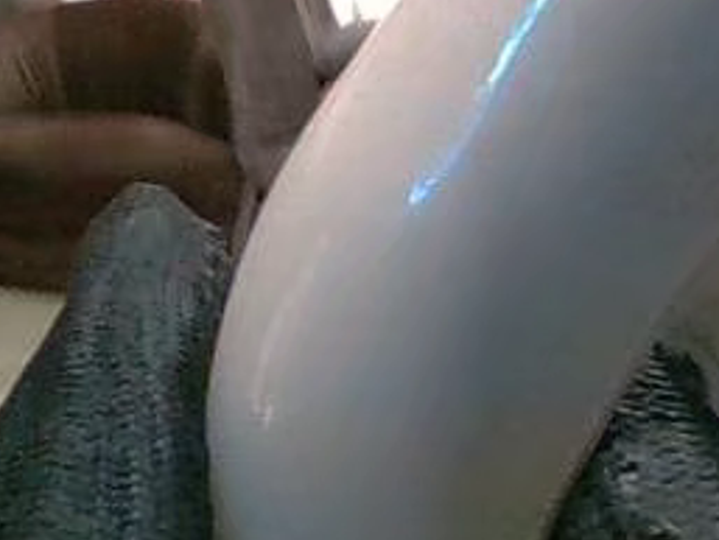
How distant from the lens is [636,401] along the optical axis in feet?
0.243

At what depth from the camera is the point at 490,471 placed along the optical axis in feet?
0.210

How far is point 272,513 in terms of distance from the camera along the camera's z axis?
6.7cm

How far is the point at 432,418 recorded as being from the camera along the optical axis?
6.3 cm

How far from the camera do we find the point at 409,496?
0.064 meters

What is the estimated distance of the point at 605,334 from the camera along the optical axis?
2.62 inches

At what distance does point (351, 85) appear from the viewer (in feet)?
0.244

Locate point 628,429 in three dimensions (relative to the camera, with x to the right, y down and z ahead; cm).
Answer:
(1.5, 0.9, 7.0)

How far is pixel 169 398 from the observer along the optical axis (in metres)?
0.072

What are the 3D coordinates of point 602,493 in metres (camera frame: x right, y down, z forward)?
(0.013, 0.012, 0.063)
